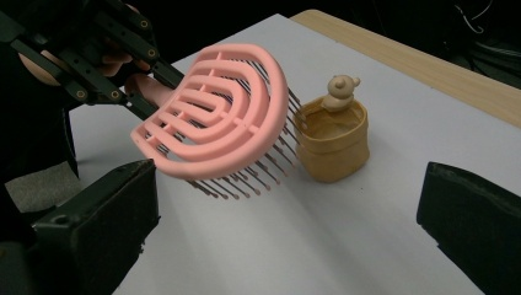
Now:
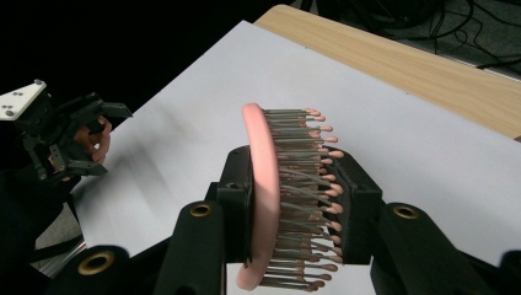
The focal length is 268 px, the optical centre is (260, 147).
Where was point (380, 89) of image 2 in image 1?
[406, 81]
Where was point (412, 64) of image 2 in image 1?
[436, 70]
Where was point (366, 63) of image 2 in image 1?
[392, 64]
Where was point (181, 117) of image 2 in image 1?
hidden
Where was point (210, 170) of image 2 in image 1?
hidden
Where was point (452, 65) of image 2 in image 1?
[474, 76]
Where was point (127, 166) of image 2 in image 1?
hidden
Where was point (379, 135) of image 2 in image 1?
[402, 117]
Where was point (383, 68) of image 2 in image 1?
[408, 69]
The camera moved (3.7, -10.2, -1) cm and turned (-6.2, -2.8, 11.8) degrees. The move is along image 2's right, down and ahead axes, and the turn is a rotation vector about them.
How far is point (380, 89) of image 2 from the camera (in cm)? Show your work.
Match in image 1: (406, 81)
Lens distortion: small
Without the rotation = (406, 81) rotated by (6.2, 2.8, -11.8) degrees = (409, 15)
Parallax in y = 15 - 89 = -74 px
Pixels from centre = 15 - 147 = -132 px
Depth = (focal length × move down - pixels from centre × move ahead) / parallax = (268 × (-10.2) - (-132) × (-1)) / (-74) = (-2733.6 - 132) / (-74) = -2865.6 / (-74) = 38.7 cm
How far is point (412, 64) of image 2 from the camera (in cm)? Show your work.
Match in image 1: (436, 70)
Lens distortion: small
Without the rotation = (436, 70) rotated by (6.2, 2.8, -11.8) degrees = (440, -5)
Parallax in y = -5 - 64 = -69 px
Pixels from centre = -5 - 147 = -152 px
Depth = (focal length × move down - pixels from centre × move ahead) / parallax = (268 × (-10.2) - (-152) × (-1)) / (-69) = (-2733.6 - 152) / (-69) = -2885.6 / (-69) = 41.8 cm
